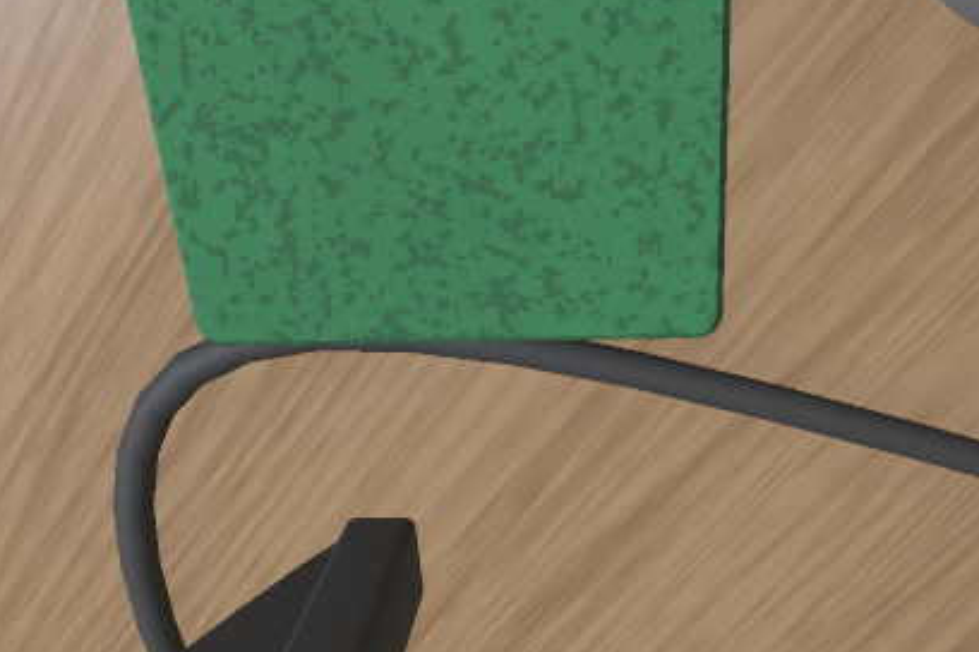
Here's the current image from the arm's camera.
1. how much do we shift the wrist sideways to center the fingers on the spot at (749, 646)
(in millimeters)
Right by 12 mm.
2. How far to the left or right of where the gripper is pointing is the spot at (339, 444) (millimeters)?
Left by 62 mm.
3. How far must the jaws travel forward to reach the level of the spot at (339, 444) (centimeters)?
5 cm.
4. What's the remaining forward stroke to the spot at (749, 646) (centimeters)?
5 cm.
